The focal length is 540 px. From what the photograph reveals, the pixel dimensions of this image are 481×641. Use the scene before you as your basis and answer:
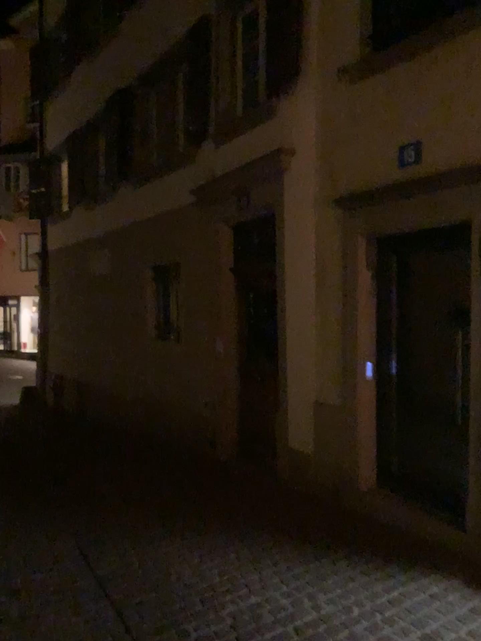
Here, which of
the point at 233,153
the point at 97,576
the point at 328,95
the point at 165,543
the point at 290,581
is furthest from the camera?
the point at 233,153

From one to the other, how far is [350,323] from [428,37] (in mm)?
2043

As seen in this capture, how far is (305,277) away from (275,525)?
2004 millimetres

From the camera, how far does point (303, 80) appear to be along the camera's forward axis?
4391mm

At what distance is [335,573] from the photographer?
10.6 feet

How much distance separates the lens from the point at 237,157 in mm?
4812

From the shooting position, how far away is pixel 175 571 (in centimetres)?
339

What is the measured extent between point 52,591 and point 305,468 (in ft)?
7.26

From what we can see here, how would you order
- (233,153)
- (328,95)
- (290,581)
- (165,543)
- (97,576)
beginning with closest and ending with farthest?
(290,581) → (97,576) → (165,543) → (328,95) → (233,153)

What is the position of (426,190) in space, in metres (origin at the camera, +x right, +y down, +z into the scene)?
(1.23, -0.81, 3.56)

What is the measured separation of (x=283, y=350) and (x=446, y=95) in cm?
239

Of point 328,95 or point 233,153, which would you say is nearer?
point 328,95

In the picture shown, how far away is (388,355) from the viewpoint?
4.03 meters

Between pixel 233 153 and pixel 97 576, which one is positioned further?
pixel 233 153

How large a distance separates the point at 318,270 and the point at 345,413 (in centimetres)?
116

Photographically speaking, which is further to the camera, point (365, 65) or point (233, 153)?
point (233, 153)

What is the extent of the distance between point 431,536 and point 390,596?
29.3 inches

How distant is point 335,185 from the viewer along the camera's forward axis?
4.26m

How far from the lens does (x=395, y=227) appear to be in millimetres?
3803

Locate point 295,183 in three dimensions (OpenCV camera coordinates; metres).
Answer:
(0.48, -1.12, 4.62)

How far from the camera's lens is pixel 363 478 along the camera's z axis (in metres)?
4.18

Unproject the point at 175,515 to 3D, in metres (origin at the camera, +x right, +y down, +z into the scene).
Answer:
(-0.52, 1.64, 4.36)

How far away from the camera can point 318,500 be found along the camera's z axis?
4.40 m
